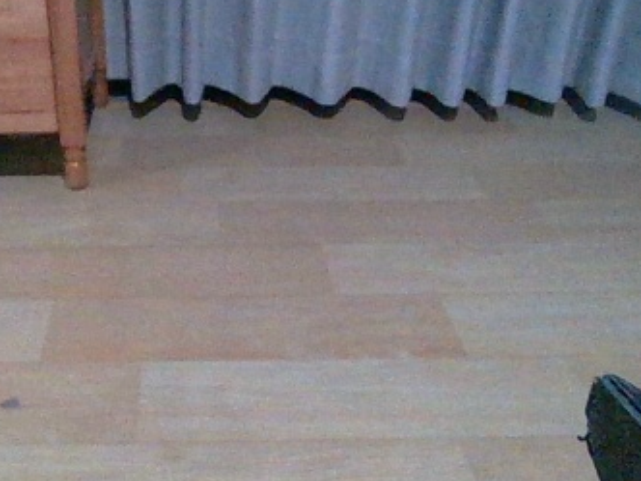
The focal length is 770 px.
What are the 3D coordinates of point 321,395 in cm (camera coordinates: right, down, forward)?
(-0.1, 17.6, 88.8)

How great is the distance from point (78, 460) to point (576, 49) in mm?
1222

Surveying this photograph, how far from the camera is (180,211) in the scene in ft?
3.96

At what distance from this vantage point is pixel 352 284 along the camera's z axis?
1.08 meters

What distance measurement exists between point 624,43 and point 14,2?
3.678 feet

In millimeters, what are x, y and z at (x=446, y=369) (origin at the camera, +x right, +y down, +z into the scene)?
(147, 154, 947)

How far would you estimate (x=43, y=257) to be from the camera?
106.8 cm

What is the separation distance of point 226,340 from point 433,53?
79.5 cm

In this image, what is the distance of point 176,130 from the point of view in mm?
1471

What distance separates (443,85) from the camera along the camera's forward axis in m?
1.52

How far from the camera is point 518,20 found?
1.46 m

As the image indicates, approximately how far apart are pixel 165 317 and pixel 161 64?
62.3 centimetres

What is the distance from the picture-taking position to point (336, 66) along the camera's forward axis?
4.806 ft

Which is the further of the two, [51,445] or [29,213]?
[29,213]

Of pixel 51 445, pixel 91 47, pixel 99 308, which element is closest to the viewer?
pixel 51 445

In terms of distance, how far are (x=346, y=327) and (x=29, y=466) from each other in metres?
0.42

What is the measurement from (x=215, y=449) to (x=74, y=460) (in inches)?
5.76

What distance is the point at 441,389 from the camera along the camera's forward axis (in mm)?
916

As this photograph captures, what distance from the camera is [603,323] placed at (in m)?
1.06

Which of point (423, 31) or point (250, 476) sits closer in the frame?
point (250, 476)

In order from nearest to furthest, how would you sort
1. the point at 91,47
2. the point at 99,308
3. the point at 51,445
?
1. the point at 51,445
2. the point at 99,308
3. the point at 91,47

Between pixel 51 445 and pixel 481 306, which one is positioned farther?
pixel 481 306

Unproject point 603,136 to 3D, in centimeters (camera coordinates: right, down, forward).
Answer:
(54.1, -20.3, 157.8)
